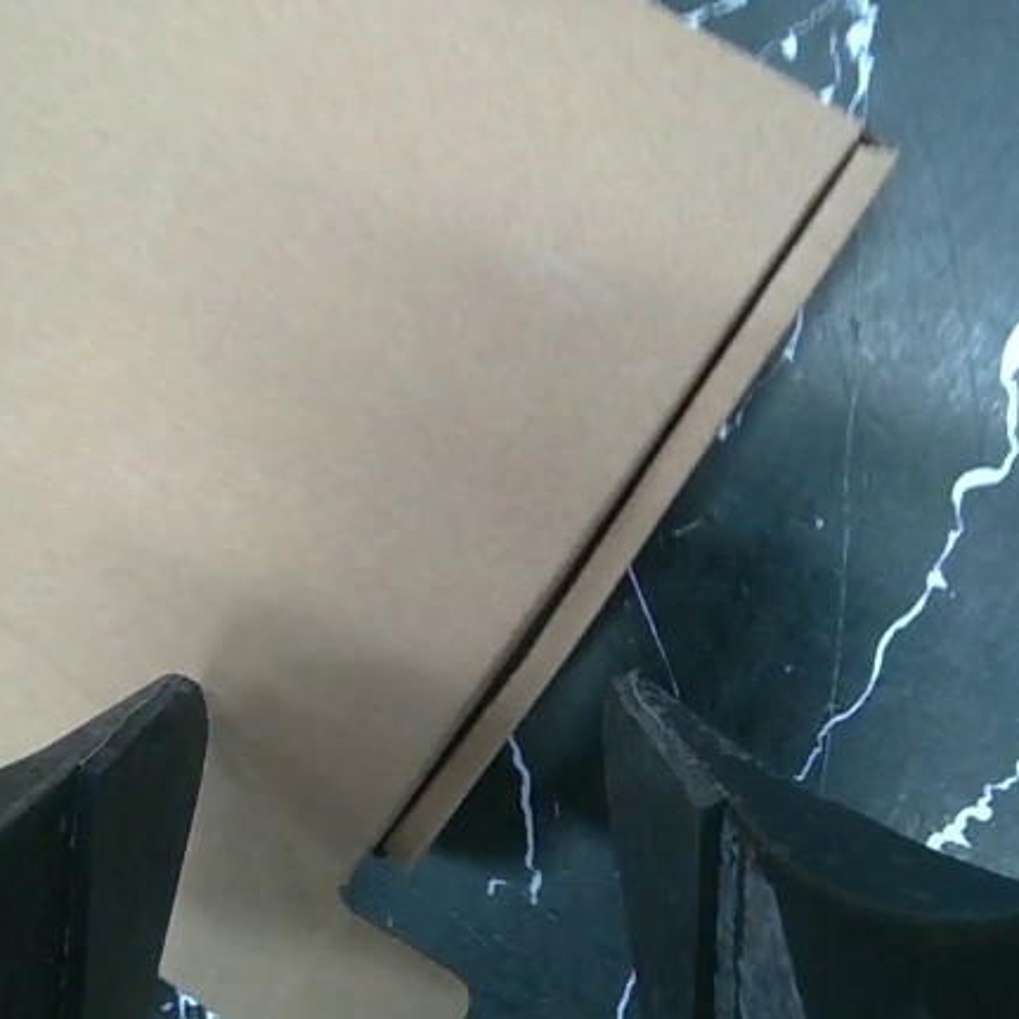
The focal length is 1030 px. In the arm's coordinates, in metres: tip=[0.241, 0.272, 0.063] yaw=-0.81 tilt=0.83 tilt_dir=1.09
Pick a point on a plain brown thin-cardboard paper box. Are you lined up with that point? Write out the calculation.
Plain brown thin-cardboard paper box: at (105, 344)
Going straight down, the gripper lands at: (424, 684)
Error right in the picture ~ -0.052 m
Error up in the picture ~ 0.054 m
Picture right, in the arm's axes = (cos(yaw), sin(yaw)) = (cos(-0.81), sin(-0.81)) = (0.689, -0.724)
Picture up, in the arm's axes = (-sin(yaw), cos(yaw)) = (0.724, 0.689)
Move = error right * picture right + error up * picture up = -0.052 * (0.689, -0.724) + 0.054 * (0.724, 0.689) = (0.003, 0.075) m
Target = tip + move = (0.241, 0.272) + (0.003, 0.075) = (0.244, 0.347) m
Distance to move = sqrt(0.003**2 + 0.075**2) = 0.075 m
Lined up (within 0.02 m)? 0.075 >= 0.02, so no
